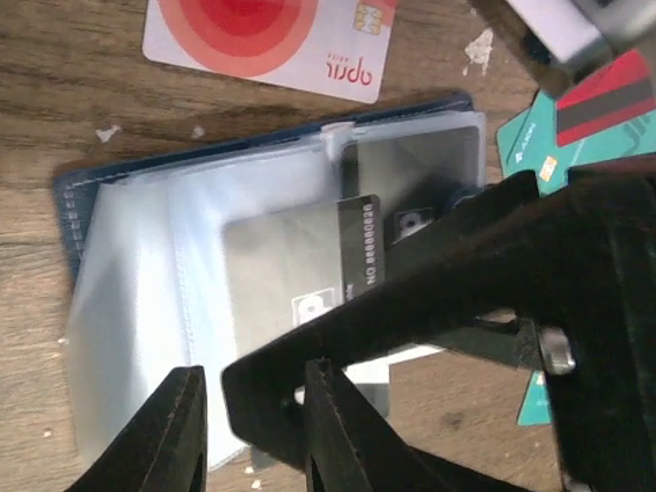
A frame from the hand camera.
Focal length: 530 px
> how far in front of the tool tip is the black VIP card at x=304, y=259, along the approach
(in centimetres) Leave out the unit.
7.2
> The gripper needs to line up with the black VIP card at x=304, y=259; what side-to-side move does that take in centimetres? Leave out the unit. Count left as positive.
-1.5
